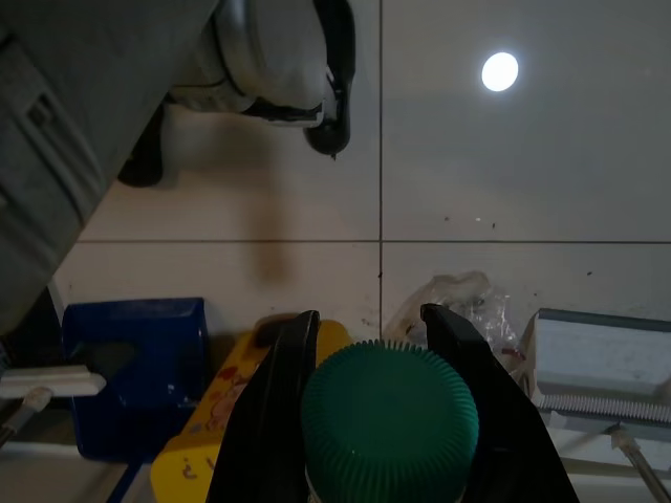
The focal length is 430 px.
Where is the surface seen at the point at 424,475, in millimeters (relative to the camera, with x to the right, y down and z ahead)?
(13, 34, 62)

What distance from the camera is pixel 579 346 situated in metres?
0.602

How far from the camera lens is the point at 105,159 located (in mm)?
133

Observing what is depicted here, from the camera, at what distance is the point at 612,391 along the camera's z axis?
23.57 inches

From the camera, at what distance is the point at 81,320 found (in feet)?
2.332

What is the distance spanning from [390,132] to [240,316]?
371mm

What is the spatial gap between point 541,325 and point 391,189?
0.949 feet

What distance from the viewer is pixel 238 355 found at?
63.9 centimetres

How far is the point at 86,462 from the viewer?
0.735 m

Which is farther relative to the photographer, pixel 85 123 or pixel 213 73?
pixel 213 73

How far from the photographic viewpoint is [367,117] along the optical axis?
1.846 ft

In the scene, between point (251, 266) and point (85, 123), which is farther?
point (251, 266)

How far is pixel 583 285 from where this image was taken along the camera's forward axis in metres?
0.586

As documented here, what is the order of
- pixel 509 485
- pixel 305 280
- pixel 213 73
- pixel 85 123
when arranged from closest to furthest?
pixel 509 485, pixel 85 123, pixel 213 73, pixel 305 280

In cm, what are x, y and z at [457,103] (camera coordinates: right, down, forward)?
(15.6, -18.4, 54.3)

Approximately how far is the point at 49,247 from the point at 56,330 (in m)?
0.742

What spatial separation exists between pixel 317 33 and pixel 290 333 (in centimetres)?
27.1

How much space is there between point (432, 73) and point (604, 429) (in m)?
0.520

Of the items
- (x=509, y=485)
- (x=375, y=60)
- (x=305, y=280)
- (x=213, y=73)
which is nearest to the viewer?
(x=509, y=485)

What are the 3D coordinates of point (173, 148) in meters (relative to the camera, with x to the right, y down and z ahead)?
(-0.232, -0.140, 0.605)

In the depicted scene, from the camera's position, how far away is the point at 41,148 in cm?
11.2

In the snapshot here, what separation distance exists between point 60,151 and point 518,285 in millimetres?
595

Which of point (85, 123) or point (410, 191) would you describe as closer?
point (85, 123)
